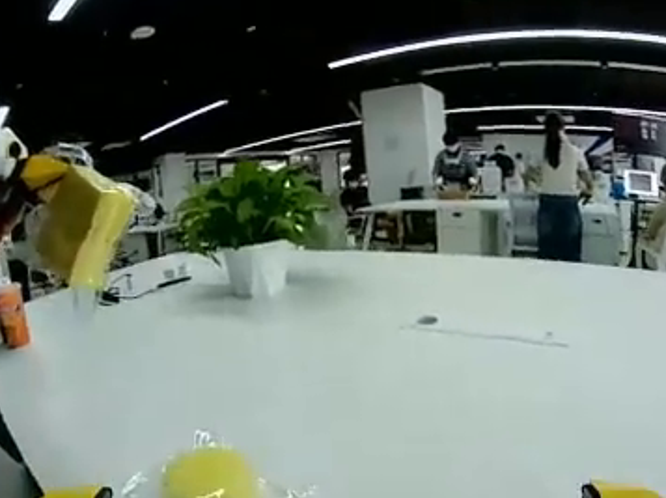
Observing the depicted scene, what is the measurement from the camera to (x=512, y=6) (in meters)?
2.861

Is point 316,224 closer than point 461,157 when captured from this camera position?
Yes

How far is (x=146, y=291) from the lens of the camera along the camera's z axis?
1135 millimetres

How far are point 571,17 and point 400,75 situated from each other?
2700mm

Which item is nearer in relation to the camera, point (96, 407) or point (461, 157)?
point (96, 407)

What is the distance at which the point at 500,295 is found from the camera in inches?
29.61

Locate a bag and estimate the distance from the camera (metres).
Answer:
(81, 224), 0.254 metres

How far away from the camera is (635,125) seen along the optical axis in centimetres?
231.0

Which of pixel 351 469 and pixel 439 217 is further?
pixel 439 217

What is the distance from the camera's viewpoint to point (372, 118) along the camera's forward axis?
562.2 centimetres

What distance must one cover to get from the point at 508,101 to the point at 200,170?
4.875 m

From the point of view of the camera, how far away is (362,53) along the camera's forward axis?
13.159 ft

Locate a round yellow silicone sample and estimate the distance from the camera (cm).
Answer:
(209, 491), 23.7 cm

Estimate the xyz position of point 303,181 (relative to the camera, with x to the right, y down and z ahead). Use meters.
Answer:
(-0.071, -0.162, 0.931)

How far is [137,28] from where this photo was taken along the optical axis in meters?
2.852

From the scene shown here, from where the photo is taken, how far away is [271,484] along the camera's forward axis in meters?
0.295

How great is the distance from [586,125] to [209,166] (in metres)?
6.088

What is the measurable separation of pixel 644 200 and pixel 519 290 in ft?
8.660

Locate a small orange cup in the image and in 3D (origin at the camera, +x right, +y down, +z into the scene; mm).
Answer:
[10,318], at (-825, 128, 742)

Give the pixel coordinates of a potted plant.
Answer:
[247, 228]

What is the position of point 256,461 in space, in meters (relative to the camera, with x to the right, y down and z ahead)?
(-0.075, 0.198, 0.328)

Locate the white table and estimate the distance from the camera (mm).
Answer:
(532,439), 308 mm
